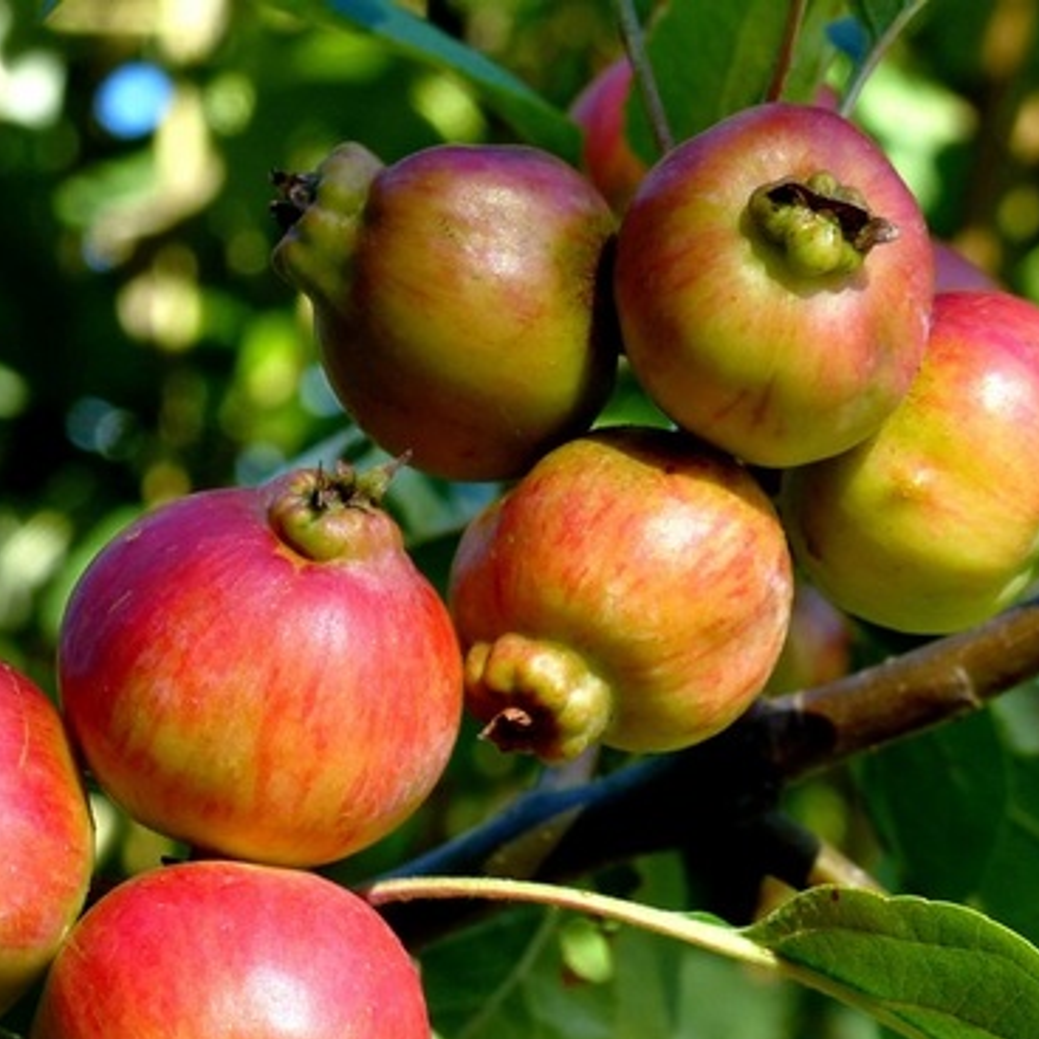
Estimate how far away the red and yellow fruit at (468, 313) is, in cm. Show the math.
Opposite edges: (275, 264), (611, 264)
Actual size ≈ 3.2 cm
Apparent size = 611 − 275 = 336 px
Focal length ≈ 2740 px
Distance = focal length × actual size / apparent size = 2740 × 3.2 / 336 = 26.1 cm
